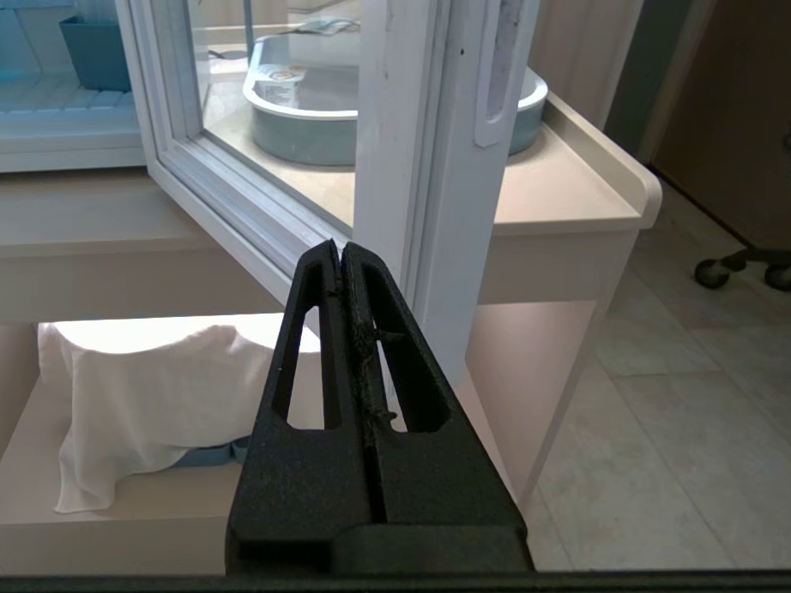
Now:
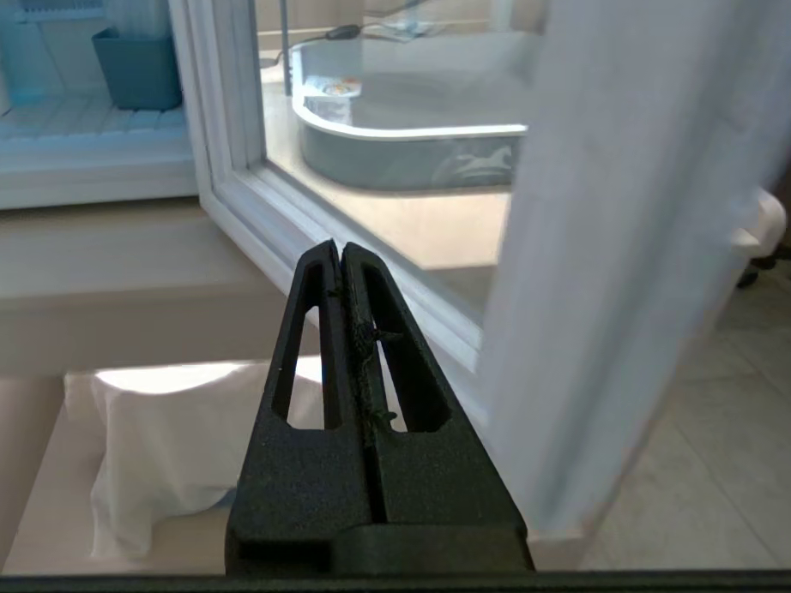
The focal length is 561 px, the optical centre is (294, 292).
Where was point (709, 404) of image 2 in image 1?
[671, 397]
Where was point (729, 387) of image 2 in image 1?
[691, 382]
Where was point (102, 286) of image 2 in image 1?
[55, 241]
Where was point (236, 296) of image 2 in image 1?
[173, 252]
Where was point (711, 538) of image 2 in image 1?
[660, 522]
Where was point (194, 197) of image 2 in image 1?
[144, 166]
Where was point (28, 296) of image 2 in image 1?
out of view
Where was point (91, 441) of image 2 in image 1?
[65, 406]
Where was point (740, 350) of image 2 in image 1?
[706, 347]
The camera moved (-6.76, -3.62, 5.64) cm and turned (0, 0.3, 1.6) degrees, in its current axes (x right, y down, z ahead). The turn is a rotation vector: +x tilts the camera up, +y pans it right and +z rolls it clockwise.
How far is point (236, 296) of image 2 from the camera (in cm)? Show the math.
Match in image 1: (173, 252)
Lens distortion: small
Without the rotation = (173, 252) rotated by (0, -0.3, -1.6) degrees = (169, 255)
Disparity in x = 169 − 236 = -67 px
Pixels from centre = 169 − 294 = -125 px
Depth = (focal length × move right − pixels from centre × move ahead) ÷ disparity = (561 × (-6.76) − (-125) × 5.64) ÷ (-67) = (-3792.36 − (-705)) ÷ (-67) = -3087.36 ÷ (-67) = 46.1 cm
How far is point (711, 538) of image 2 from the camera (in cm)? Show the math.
Match in image 1: (660, 522)
Lens distortion: small
Without the rotation = (660, 522) rotated by (0, -0.3, -1.6) degrees = (662, 511)
Disparity in x = 662 − 711 = -49 px
Pixels from centre = 662 − 294 = 368 px
Depth = (focal length × move right − pixels from centre × move ahead) ÷ disparity = (561 × (-6.76) − 368 × 5.64) ÷ (-49) = (-3792.36 − 2075.52) ÷ (-49) = -5867.88 ÷ (-49) = 119.8 cm
